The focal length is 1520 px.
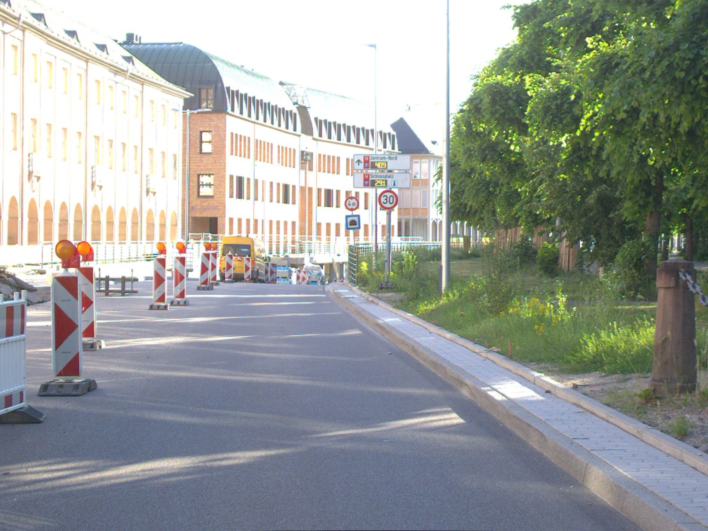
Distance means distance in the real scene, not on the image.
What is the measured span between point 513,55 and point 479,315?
120 ft

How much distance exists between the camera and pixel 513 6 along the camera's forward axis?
5283 centimetres

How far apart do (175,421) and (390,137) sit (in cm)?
4377

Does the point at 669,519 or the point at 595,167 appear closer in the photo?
the point at 669,519

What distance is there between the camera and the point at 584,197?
4467 cm

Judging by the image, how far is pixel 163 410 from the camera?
13755 millimetres

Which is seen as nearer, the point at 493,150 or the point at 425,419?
the point at 425,419

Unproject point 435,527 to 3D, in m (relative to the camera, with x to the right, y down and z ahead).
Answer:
(0.44, 1.39, 8.13)

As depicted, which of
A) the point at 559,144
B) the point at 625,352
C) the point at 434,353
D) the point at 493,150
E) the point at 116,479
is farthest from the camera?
the point at 493,150

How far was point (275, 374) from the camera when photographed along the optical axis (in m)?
17.4

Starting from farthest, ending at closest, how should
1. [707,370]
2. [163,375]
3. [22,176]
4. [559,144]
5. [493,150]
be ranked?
1. [22,176]
2. [493,150]
3. [559,144]
4. [163,375]
5. [707,370]

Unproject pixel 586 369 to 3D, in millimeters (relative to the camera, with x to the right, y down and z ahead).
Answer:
(2278, 1009, 14864)

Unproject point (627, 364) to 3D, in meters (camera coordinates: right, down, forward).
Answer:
(2.63, 0.95, 14.58)

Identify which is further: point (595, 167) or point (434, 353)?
point (595, 167)

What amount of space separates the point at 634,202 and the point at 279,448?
33.5m

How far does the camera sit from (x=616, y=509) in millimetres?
8460

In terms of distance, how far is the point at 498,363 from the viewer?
16.7 metres

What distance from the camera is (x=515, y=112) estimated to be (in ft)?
167

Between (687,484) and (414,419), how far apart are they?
14.7 feet

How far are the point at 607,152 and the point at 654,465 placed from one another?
95.5 feet

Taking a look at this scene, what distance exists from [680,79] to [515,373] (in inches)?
352

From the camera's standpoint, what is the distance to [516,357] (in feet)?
54.5

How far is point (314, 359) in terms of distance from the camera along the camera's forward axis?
767 inches
